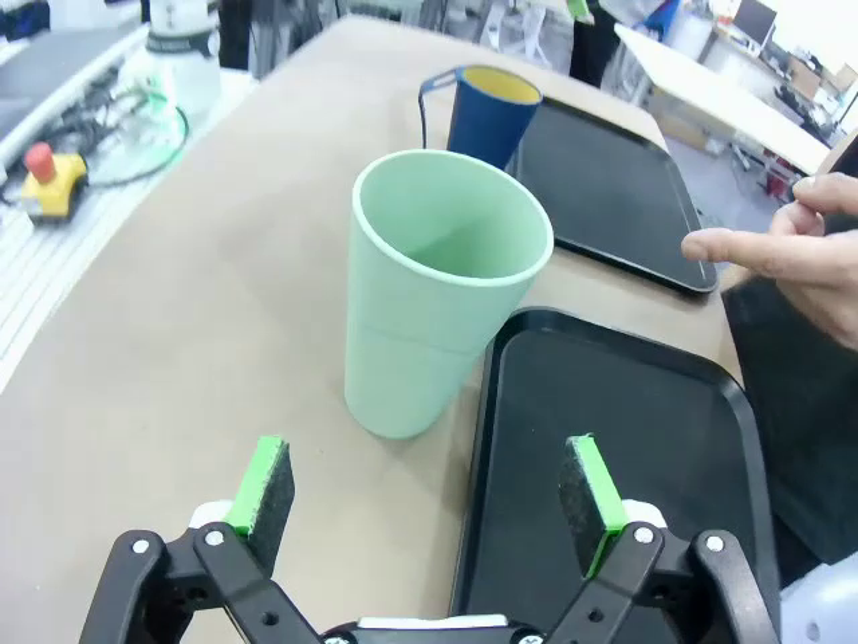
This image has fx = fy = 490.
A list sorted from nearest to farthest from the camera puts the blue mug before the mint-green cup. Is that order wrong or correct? wrong
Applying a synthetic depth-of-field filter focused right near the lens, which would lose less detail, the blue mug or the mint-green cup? the mint-green cup
